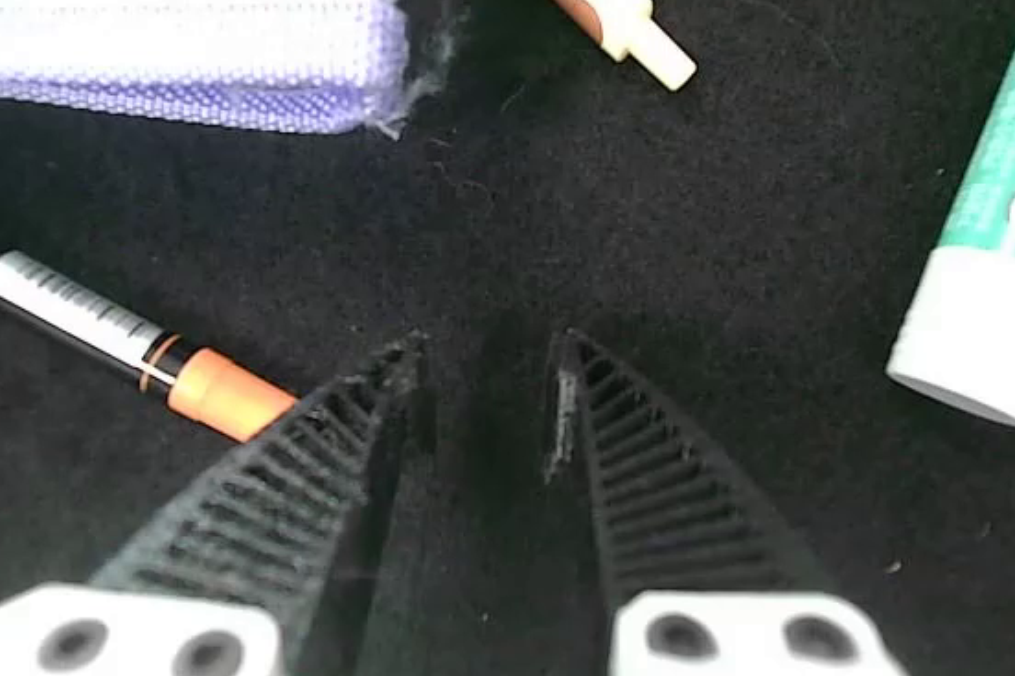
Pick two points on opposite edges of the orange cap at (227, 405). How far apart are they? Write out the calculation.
Real size ≈ 1.0 cm
Edges: (216, 429), (245, 370)
Apparent size = √((245 - 216)² + (429 - 370)²) = 66 px
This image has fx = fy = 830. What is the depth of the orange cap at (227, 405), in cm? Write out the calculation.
Depth = focal length · real size / apparent size = 830 · 1.0 / 66 = 12.6 cm
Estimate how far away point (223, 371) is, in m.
0.134
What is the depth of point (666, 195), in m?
0.144
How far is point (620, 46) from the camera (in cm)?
13.9
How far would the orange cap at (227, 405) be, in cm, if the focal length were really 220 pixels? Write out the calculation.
Depth = focal length · real size / apparent size = 220 · 1.0 / 66 = 3.3 cm
